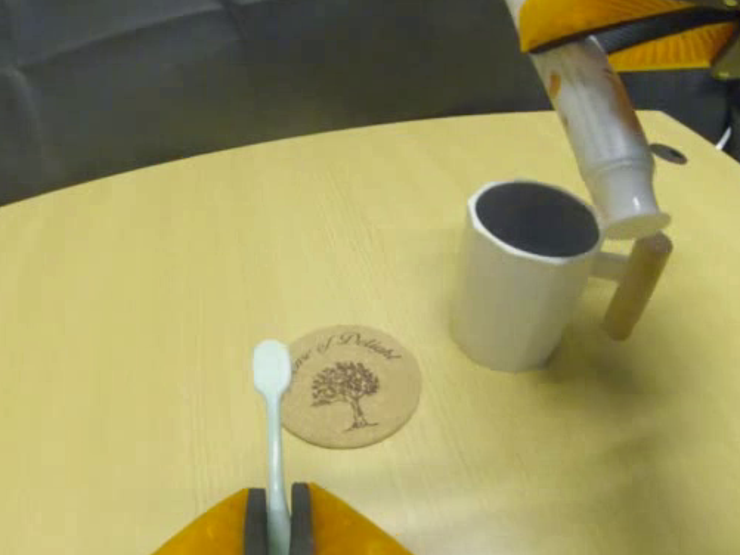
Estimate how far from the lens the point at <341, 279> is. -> approx. 363 millimetres
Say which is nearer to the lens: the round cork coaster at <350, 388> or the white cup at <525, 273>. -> the white cup
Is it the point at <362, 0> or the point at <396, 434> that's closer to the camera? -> the point at <396, 434>
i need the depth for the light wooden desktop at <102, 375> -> approx. 282 millimetres
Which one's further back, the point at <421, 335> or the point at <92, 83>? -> the point at <92, 83>
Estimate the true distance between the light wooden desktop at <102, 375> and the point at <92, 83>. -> approx. 536 millimetres
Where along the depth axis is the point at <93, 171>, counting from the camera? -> approx. 643 millimetres
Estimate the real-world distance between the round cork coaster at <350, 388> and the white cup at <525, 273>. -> approx. 130 millimetres
